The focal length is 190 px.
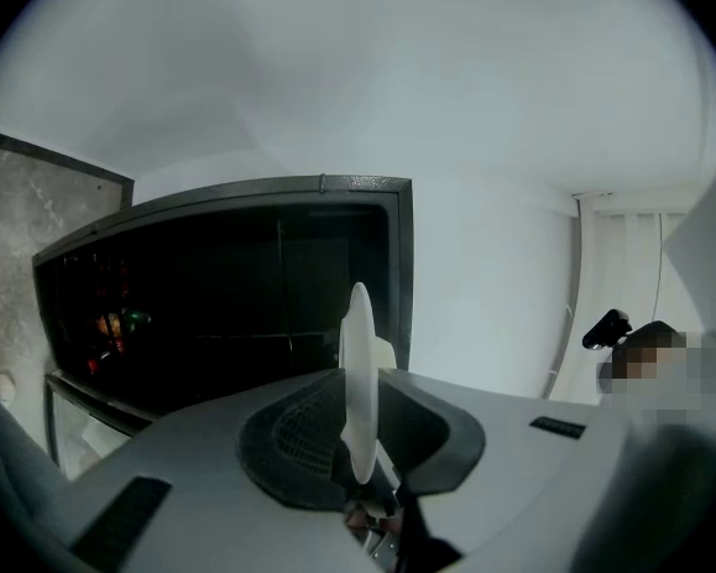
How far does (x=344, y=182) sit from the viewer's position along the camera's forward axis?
191 mm

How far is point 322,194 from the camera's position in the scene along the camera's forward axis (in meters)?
0.19

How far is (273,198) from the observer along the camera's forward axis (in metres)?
0.19

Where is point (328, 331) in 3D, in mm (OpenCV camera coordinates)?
(-84, 127, 521)

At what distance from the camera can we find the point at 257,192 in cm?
18.1

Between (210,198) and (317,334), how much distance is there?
16.73 inches

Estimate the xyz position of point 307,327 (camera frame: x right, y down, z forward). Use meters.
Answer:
(-0.144, 0.116, 0.515)

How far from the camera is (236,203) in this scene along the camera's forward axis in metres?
0.18

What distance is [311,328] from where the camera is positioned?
516 mm

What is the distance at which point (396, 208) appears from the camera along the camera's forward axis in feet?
0.66

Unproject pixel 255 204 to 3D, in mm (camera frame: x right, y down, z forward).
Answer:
(-117, -92, 185)

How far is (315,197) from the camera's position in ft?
0.63

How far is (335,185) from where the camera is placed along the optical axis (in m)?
0.19
